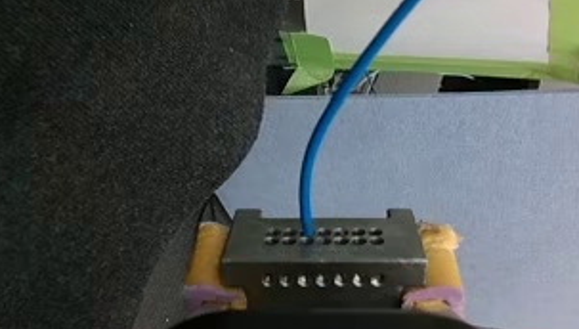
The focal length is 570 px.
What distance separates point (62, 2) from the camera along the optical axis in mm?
419

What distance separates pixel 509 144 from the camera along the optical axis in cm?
63.7

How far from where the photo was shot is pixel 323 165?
30.08 inches

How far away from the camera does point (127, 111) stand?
1.475 feet

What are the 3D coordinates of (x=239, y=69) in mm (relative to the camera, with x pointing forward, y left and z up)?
(535, 46, 88)

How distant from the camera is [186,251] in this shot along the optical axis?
2.839ft

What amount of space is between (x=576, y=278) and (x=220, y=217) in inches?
21.04

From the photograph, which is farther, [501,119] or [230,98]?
[501,119]

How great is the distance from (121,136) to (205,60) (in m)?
0.10

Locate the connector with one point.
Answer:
(321, 257)

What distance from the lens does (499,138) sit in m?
0.64

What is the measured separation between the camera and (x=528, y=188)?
26.69 inches

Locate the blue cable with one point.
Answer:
(306, 196)

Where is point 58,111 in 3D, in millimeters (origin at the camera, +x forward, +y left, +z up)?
(426, 167, 38)

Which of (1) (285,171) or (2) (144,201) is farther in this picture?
(1) (285,171)

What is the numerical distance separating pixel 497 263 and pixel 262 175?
355 mm

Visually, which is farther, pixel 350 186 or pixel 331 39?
pixel 350 186

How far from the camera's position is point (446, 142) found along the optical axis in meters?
0.66

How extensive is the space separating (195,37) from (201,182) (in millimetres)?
125
